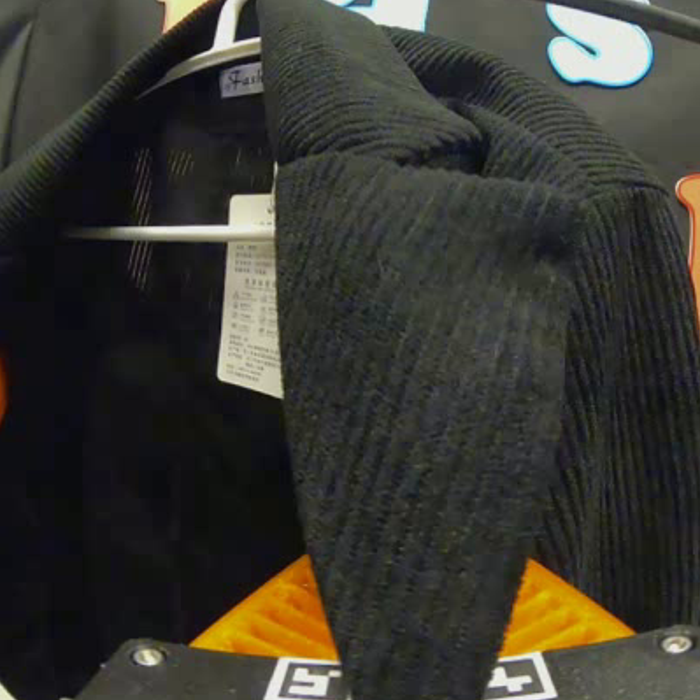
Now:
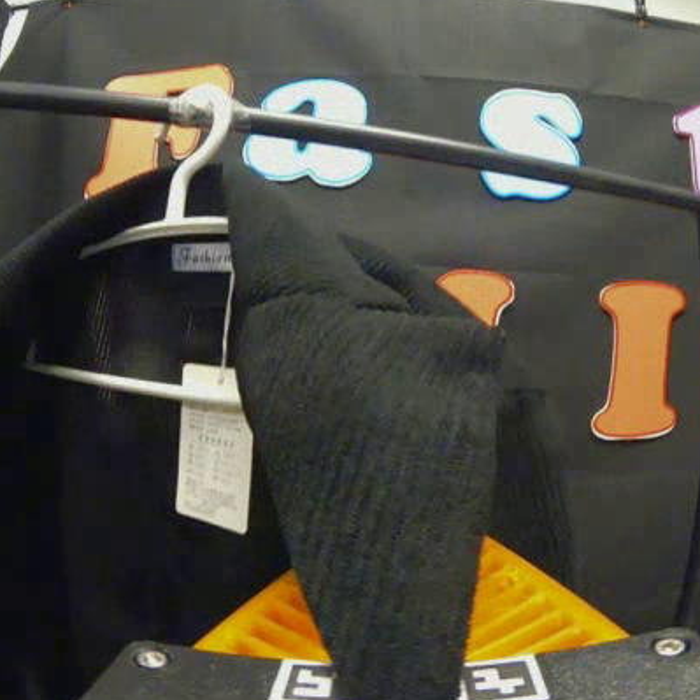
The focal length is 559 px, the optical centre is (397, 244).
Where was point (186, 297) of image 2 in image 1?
[237, 123]
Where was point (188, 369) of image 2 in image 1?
[236, 202]
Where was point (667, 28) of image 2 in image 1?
out of view
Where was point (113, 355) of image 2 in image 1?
[156, 198]
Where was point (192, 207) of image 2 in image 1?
[241, 33]
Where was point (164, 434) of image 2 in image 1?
[208, 280]
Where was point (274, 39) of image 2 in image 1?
out of view
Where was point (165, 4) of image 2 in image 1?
out of view
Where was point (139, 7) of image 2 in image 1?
out of view
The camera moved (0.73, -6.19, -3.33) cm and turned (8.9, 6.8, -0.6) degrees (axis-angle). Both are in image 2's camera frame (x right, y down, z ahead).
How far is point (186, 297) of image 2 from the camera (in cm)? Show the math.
In image 1: (237, 123)
Lens distortion: too large to triangulate
Depth by eye ≈ 29.8 cm
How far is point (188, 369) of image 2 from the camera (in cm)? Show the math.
In image 1: (236, 202)
Lens distortion: too large to triangulate
Depth by eye ≈ 27.9 cm
